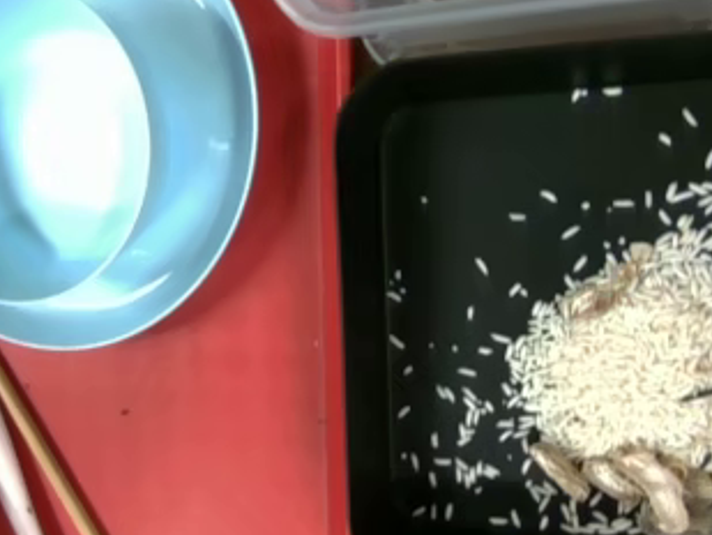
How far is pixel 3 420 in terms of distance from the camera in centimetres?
33.2

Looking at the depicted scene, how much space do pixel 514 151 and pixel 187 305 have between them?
144 millimetres

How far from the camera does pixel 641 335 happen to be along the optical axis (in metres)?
0.275

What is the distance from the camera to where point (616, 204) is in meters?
0.277

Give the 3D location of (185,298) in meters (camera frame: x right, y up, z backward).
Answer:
(-0.073, -0.013, -0.312)

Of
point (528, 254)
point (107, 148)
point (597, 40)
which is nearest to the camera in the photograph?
point (597, 40)

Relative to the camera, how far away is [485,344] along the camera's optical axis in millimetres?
291

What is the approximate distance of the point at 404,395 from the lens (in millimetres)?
300

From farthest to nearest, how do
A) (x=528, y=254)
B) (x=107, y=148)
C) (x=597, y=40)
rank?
(x=107, y=148), (x=528, y=254), (x=597, y=40)

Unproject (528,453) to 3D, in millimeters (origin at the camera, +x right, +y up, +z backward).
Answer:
(66, -72, -293)

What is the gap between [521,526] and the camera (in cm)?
29.7

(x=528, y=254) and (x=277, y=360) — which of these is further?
(x=277, y=360)

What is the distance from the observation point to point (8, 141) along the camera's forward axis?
1.032 feet

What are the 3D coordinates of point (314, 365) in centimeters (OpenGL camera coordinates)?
(-1.8, -4.0, -30.6)

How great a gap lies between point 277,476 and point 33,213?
15.7 centimetres

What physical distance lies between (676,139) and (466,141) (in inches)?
2.75

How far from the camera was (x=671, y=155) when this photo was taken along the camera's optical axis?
27.1cm

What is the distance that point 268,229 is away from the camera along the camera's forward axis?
0.991ft

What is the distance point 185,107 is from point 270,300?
0.085 metres

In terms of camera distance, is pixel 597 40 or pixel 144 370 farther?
pixel 144 370

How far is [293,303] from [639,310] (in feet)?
0.421

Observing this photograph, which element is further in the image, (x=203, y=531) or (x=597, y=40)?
(x=203, y=531)

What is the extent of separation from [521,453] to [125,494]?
17.6cm
